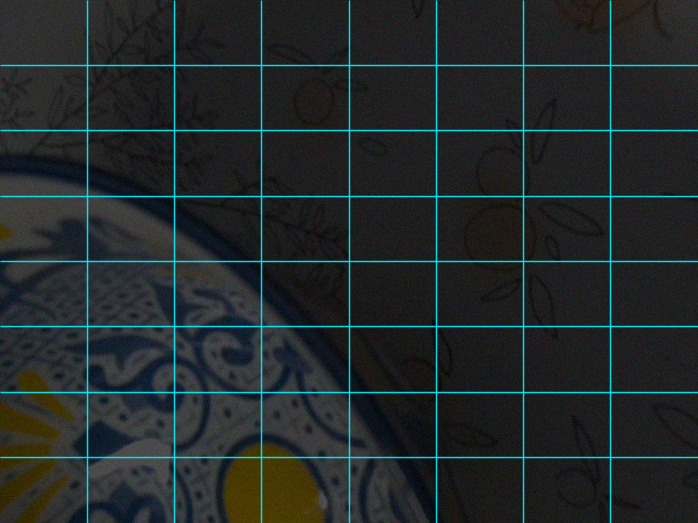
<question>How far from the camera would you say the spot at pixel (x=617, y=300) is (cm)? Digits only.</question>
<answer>10.7</answer>
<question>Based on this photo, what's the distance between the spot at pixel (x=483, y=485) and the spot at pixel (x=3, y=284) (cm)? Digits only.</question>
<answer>8.6</answer>
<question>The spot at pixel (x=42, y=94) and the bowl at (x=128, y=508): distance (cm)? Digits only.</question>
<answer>8.6</answer>
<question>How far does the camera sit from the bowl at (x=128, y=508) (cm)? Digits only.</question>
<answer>13.8</answer>
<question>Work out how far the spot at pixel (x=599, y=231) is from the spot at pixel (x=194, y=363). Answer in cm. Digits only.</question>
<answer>7.5</answer>
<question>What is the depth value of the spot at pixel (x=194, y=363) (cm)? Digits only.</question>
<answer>13.1</answer>
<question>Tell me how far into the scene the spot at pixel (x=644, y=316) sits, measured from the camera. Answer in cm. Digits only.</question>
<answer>10.5</answer>
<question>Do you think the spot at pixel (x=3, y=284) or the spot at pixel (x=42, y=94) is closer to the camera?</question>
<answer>spot at pixel (x=3, y=284)</answer>
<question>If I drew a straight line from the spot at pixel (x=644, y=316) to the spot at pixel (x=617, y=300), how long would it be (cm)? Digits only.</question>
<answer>0.5</answer>
